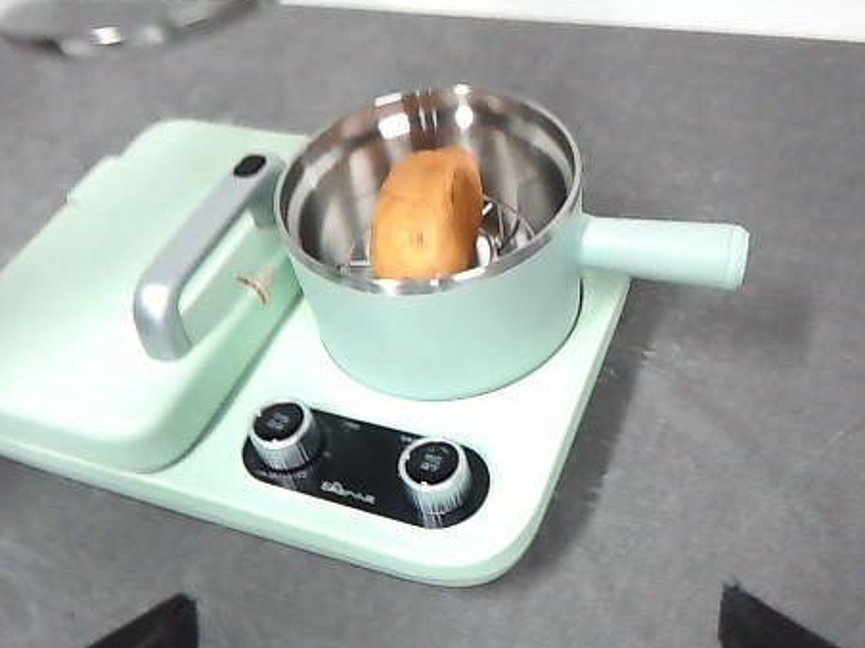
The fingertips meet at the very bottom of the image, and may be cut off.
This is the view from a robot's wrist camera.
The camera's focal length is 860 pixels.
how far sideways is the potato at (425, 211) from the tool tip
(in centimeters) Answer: 1.6 centimeters to the left
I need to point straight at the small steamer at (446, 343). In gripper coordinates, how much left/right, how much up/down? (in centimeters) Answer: 0.6 centimeters to the left, 4.7 centimeters down
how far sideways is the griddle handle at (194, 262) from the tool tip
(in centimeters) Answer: 13.6 centimeters to the left
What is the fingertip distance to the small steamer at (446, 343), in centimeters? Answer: 30.2 centimeters
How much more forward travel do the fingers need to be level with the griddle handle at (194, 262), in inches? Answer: 13.4 inches
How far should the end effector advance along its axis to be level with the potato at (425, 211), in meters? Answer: 0.326 meters
